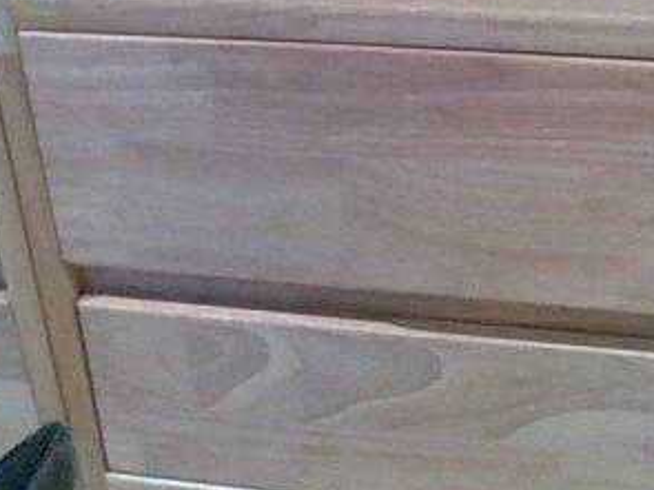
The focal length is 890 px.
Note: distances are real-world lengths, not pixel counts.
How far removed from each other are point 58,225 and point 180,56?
0.126 metres

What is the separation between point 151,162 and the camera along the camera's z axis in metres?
0.445

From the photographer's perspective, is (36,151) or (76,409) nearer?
(36,151)

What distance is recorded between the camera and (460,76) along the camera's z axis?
1.285ft

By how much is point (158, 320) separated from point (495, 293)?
0.190 meters

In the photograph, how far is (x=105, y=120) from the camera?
0.438 meters

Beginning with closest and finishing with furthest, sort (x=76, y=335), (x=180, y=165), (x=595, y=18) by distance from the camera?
(x=595, y=18) → (x=180, y=165) → (x=76, y=335)

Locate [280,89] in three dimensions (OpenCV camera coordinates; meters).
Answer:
(-0.021, -0.072, 0.411)

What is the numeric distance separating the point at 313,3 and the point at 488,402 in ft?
0.781

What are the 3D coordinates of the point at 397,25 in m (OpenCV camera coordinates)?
(0.031, -0.096, 0.388)

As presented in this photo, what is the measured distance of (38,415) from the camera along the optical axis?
0.559 m

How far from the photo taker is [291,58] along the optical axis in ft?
1.320

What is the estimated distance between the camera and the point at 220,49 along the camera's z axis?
407 millimetres

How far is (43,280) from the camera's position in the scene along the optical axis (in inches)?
19.63

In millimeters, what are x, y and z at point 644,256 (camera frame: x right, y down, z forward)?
(153, 5, 422)

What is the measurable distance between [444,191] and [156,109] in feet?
0.472

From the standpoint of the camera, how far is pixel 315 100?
41.1cm

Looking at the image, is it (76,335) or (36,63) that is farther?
(76,335)

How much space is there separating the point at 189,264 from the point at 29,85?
121 millimetres

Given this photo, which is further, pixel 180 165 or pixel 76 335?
pixel 76 335

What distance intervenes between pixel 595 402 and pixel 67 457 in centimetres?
42.1

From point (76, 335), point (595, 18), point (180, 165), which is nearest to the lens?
point (595, 18)

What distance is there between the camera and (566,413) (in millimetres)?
485
